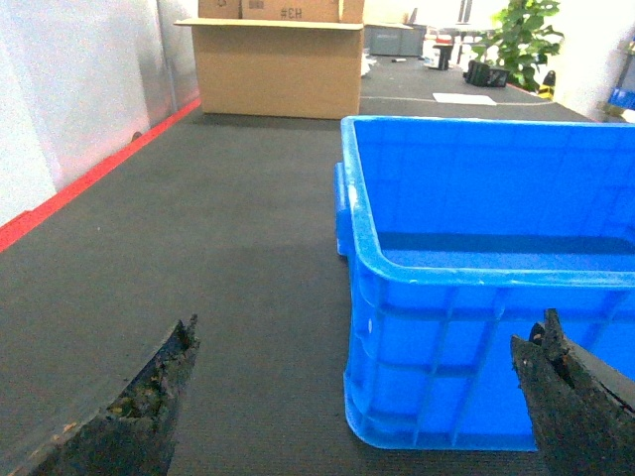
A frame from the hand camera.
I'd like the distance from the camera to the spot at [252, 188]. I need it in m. 0.715 m
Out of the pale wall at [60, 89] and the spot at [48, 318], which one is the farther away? the pale wall at [60, 89]
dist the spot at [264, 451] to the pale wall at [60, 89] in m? 0.726 m
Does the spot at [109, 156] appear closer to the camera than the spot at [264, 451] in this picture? no
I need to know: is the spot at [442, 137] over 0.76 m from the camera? no
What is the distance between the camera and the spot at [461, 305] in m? 0.225 m
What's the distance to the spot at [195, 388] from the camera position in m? 0.344 m
